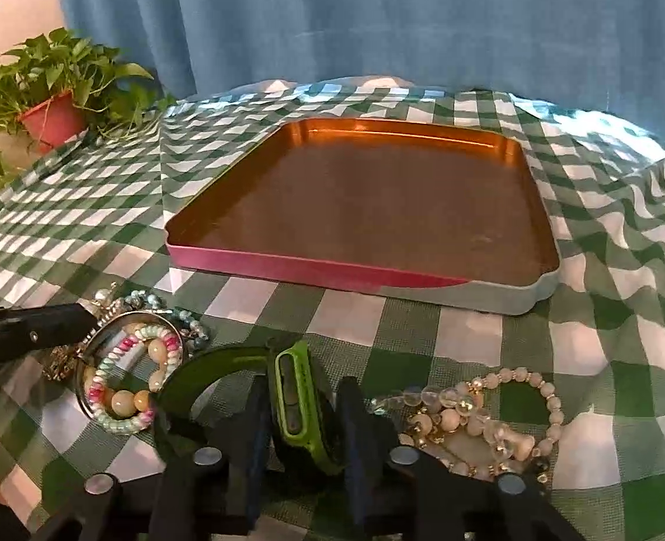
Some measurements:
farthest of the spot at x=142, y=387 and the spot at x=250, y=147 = The spot at x=250, y=147.
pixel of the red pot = x=53, y=122
